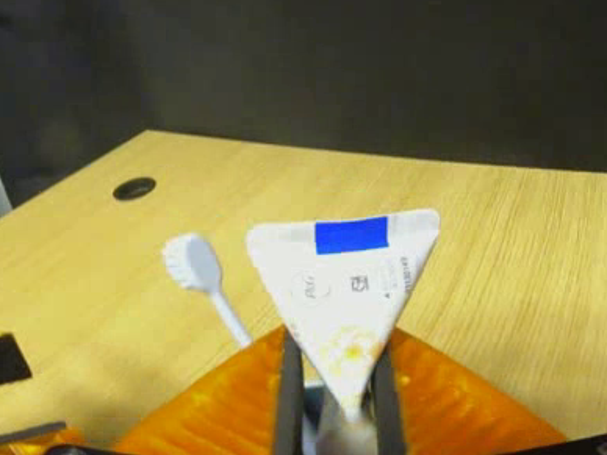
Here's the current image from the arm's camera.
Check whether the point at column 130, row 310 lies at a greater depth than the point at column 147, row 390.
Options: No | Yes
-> Yes
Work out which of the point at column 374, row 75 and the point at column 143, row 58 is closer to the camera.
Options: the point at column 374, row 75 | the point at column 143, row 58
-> the point at column 374, row 75
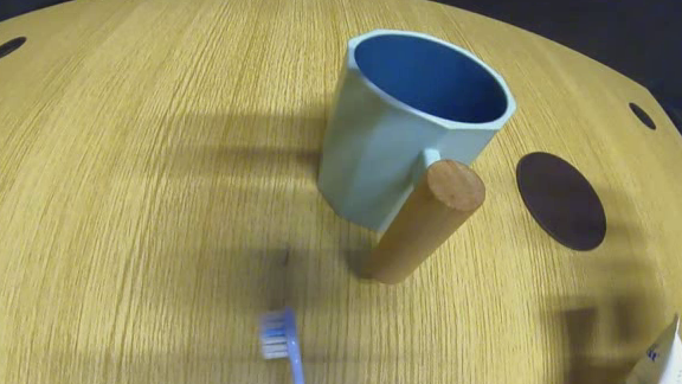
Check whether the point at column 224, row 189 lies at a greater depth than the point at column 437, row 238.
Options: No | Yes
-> Yes
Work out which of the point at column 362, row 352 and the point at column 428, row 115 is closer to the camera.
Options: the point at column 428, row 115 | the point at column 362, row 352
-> the point at column 428, row 115
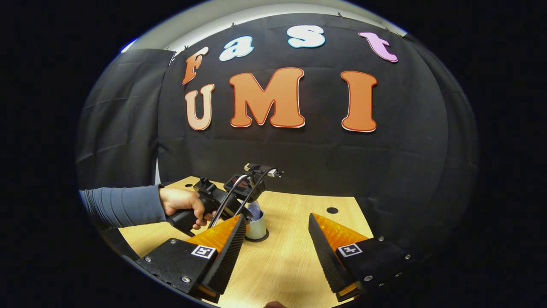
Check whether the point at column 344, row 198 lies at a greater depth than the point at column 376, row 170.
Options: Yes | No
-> Yes
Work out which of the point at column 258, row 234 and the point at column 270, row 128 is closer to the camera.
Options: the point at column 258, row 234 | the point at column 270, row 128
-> the point at column 258, row 234
